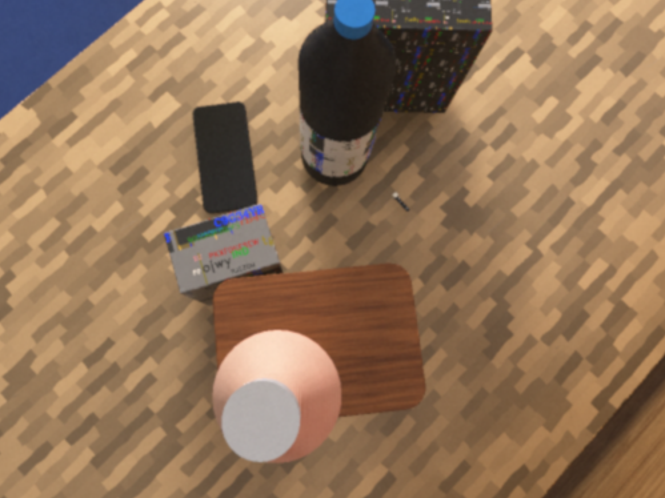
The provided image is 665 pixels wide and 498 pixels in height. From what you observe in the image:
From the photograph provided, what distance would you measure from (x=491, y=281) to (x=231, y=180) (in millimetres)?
352

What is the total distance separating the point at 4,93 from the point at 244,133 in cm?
129.0

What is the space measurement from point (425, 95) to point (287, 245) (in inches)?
9.99

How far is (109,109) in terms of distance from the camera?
713 mm

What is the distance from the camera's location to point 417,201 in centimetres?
70.9

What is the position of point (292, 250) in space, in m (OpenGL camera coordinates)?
(-0.050, -0.003, -0.690)

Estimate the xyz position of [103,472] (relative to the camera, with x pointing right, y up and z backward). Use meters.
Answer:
(-0.267, -0.260, -0.634)

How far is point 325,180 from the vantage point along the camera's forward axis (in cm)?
68.9

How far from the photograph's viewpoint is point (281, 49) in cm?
73.9

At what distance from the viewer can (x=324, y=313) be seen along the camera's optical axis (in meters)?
0.518

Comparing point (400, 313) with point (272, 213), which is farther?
point (272, 213)

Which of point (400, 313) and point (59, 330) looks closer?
point (400, 313)

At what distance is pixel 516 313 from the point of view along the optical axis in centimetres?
68.9

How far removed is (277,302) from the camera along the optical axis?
51.8 centimetres

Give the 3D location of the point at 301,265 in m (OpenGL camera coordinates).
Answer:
(-0.039, -0.021, -0.688)

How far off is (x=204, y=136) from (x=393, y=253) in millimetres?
286

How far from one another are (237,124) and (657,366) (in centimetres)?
64.5

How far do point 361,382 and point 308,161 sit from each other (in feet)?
0.925

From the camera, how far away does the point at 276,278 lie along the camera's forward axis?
0.522m

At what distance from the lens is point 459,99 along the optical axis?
73.7 cm
